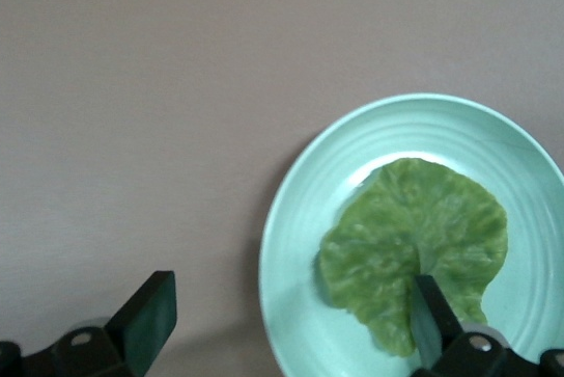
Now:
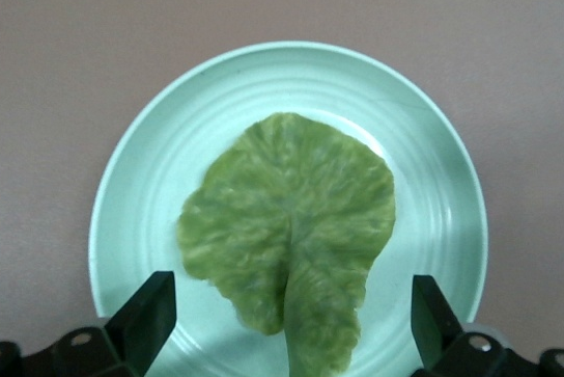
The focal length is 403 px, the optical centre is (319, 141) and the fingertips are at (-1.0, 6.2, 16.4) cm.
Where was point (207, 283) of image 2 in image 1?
[346, 311]
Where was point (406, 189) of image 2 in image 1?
[512, 221]
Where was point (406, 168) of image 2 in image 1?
[511, 202]
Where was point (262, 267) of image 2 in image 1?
[392, 295]
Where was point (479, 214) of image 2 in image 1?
out of view
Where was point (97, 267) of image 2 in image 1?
[267, 302]
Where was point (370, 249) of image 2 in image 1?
[485, 277]
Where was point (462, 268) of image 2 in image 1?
out of view
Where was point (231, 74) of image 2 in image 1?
[361, 123]
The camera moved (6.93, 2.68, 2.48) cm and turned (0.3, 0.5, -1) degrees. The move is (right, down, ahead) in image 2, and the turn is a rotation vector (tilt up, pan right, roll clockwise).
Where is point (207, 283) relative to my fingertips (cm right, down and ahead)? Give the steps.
In image 1: (346, 311)
Lens distortion: small
With the camera's turn undone = (346, 311) rotated by (-0.3, -0.5, 1) degrees = (340, 314)
Disparity in x = 340 - 207 = 133 px
Pixels from centre = 340 - 319 = 21 px
Depth = (focal length * move right - pixels from centre * move ahead) / disparity = (403 * 6.93 - 21 * 2.48) / 133 = (2792.79 - 52.08) / 133 = 2740.71 / 133 = 20.6 cm
Right of the camera = (x - centre x) * depth / focal length = (207 - 319) * 20.6 / 403 = -5.7 cm
Down from the camera = (y - centre y) * depth / focal length = (283 - 141) * 20.6 / 403 = 7.3 cm
From the fingertips = (right, down, depth) - fingertips = (-5.7, 7.3, 20.6) - (-1.0, 6.2, 16.4) = (-4.7, 1.1, 4.2) cm
If I closed now, would that point be between the fingertips? no
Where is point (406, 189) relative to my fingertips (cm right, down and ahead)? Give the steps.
In image 1: (512, 221)
Lens distortion: small
With the camera's turn undone = (512, 221) rotated by (-0.3, -0.5, 1) degrees = (506, 226)
Disparity in x = 506 - 406 = 100 px
Pixels from centre = 506 - 319 = 187 px
Depth = (focal length * move right - pixels from centre * move ahead) / disparity = (403 * 6.93 - 187 * 2.48) / 100 = (2792.79 - 463.76) / 100 = 2329.03 / 100 = 23.3 cm
Right of the camera = (x - centre x) * depth / focal length = (406 - 319) * 23.3 / 403 = 5.0 cm
Down from the camera = (y - centre y) * depth / focal length = (189 - 141) * 23.3 / 403 = 2.8 cm
From the fingertips = (right, down, depth) - fingertips = (5.0, 2.8, 23.3) - (-1.0, 6.2, 16.4) = (6.0, -3.4, 6.9) cm
If I closed now, would that point be between the fingertips? no
